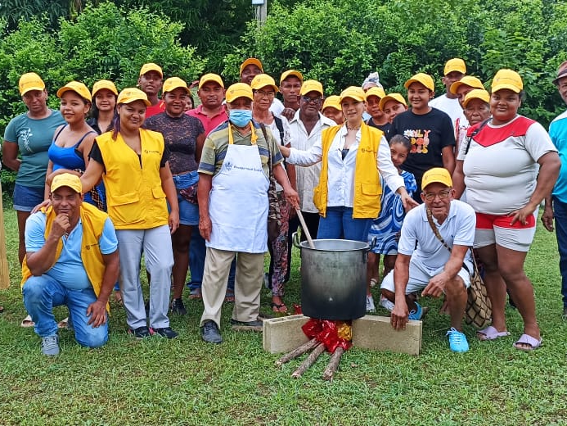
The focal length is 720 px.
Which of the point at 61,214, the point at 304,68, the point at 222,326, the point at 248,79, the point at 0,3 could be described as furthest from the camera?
the point at 0,3

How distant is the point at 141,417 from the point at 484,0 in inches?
452

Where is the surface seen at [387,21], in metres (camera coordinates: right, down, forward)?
(1.66, -3.06, 11.65)

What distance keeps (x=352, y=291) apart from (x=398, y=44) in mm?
7749

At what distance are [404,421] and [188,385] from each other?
49.3 inches

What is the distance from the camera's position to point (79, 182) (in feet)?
14.5

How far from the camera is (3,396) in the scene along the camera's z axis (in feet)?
13.1

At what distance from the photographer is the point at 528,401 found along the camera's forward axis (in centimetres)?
403

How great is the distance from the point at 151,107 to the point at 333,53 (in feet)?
20.0

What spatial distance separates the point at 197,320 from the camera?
5.53 metres

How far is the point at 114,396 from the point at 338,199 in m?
2.38

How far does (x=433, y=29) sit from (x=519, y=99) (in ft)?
23.1

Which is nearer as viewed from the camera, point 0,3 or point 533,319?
point 533,319

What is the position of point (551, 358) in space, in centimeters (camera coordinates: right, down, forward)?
(170, 92, 467)

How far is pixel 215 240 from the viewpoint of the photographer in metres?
5.13

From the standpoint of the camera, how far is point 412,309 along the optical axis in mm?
5508

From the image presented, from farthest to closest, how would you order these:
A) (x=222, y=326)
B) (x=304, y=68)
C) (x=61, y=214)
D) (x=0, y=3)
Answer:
1. (x=0, y=3)
2. (x=304, y=68)
3. (x=222, y=326)
4. (x=61, y=214)

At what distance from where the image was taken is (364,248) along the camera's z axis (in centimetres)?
477

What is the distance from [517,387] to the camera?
13.8ft

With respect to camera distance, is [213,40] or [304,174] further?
[213,40]

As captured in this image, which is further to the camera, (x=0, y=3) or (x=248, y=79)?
(x=0, y=3)

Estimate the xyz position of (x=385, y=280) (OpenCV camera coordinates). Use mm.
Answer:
(745, 493, 5302)

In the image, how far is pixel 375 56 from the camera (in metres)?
11.8
